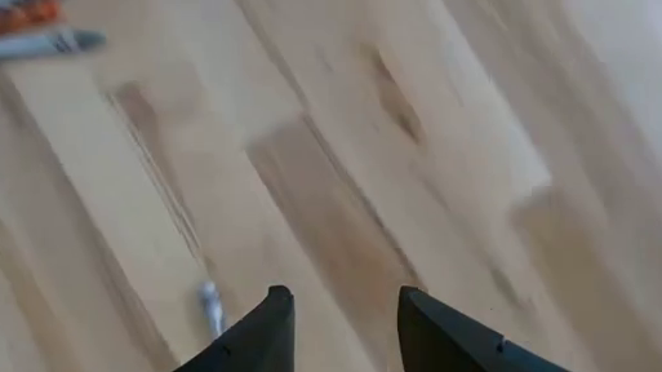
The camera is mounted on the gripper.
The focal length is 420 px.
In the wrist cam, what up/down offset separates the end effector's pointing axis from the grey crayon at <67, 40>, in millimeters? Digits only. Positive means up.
74
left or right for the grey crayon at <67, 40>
left
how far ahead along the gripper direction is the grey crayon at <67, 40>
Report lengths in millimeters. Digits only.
150
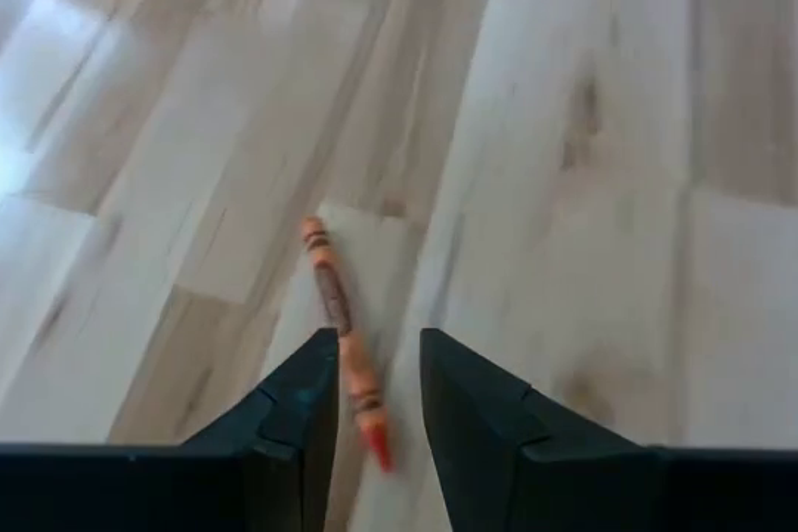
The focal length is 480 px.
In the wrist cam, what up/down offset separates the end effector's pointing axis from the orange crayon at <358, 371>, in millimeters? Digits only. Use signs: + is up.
-32
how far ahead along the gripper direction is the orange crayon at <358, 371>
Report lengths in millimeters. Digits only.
43
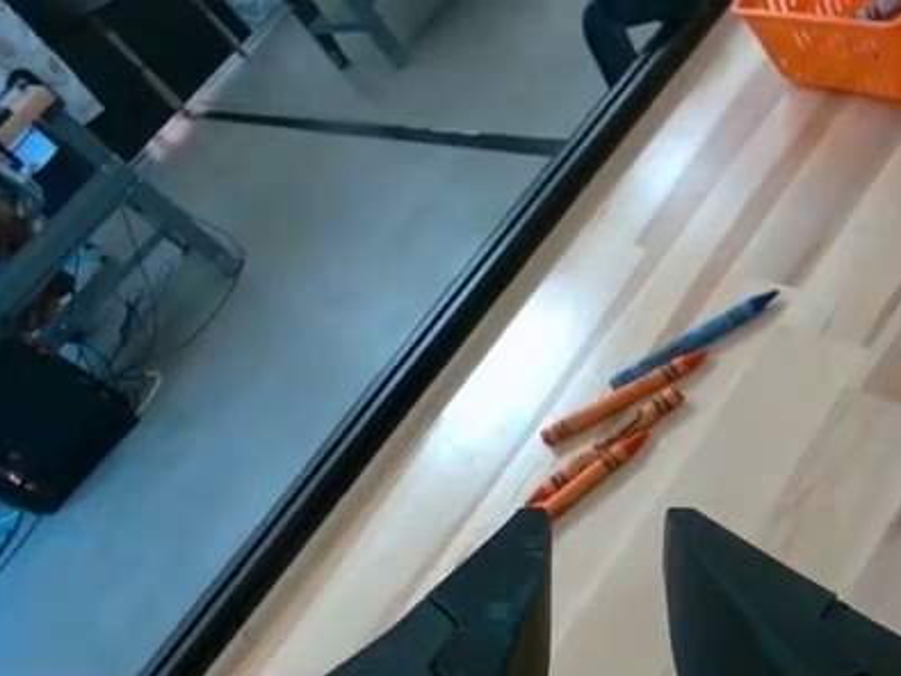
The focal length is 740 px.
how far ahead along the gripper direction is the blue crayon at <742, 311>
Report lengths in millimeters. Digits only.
256
